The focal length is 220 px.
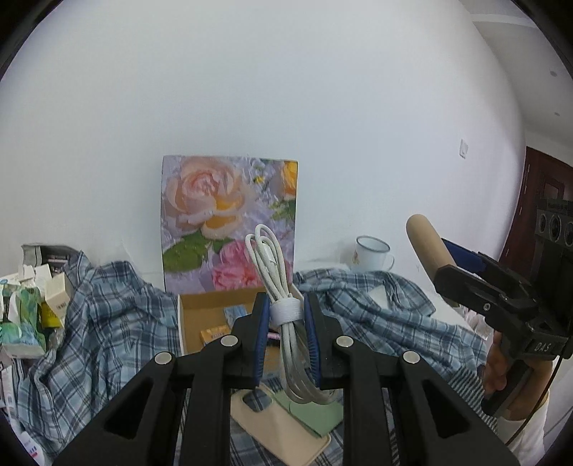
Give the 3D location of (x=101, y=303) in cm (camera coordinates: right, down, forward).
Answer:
(-32.9, 10.9, 27.6)

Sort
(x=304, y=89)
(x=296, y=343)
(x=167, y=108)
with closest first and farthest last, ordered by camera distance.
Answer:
(x=296, y=343) < (x=167, y=108) < (x=304, y=89)

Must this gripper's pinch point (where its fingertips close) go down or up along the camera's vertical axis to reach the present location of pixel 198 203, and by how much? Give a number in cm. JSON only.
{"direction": "up", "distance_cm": 11.3}

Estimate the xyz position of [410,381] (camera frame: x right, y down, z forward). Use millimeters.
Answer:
(40, 45, 51)

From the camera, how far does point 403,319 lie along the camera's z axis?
1.354 feet

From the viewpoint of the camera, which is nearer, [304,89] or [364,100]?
[304,89]

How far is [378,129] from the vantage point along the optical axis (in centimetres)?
58.0

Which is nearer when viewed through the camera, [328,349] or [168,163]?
[328,349]

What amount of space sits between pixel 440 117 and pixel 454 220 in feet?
1.92

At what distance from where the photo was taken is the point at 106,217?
0.39 m

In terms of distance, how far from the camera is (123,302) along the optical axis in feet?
1.06

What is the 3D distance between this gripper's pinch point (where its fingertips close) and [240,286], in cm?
36.8

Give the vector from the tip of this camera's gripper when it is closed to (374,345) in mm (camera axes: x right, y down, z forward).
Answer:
(172, 168, 240)

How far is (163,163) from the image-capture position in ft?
1.26

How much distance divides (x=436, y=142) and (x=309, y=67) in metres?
0.64

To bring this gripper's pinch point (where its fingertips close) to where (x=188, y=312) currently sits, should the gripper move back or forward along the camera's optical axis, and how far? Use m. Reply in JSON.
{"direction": "forward", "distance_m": 0.250}

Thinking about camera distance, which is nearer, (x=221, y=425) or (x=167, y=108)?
(x=221, y=425)

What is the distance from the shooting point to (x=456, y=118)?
0.71 m

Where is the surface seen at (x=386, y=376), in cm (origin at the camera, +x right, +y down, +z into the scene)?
(3.6, 4.8, 6.2)

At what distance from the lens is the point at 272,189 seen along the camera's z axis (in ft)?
1.54

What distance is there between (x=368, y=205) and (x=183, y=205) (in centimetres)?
55.1

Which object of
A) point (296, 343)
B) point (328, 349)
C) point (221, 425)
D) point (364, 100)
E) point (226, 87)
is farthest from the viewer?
point (364, 100)

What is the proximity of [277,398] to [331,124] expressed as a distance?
611mm

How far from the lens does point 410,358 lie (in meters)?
0.06

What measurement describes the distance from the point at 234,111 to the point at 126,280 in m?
0.44

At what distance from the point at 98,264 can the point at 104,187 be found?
0.20 m

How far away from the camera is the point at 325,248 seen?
678mm
